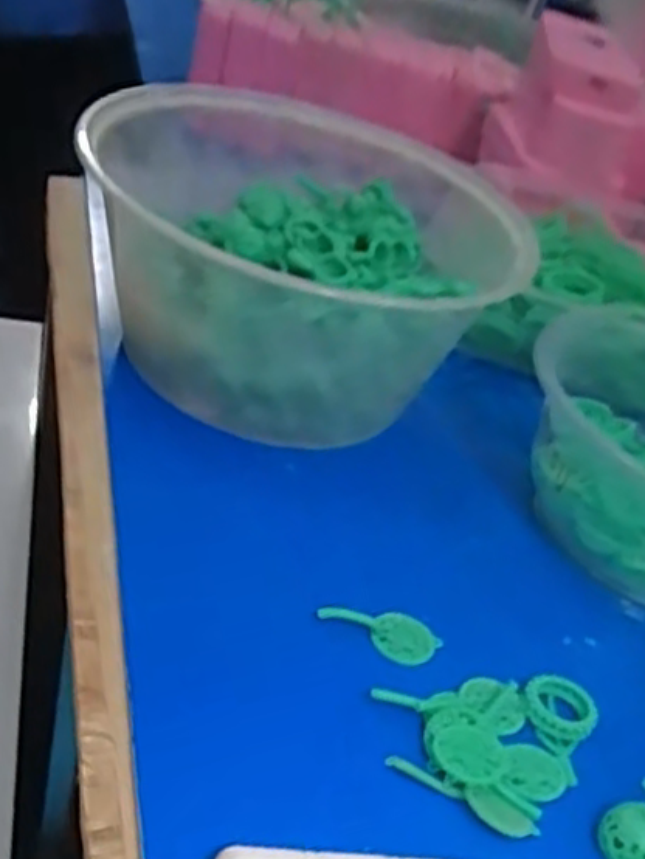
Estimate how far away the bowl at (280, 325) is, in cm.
39.4
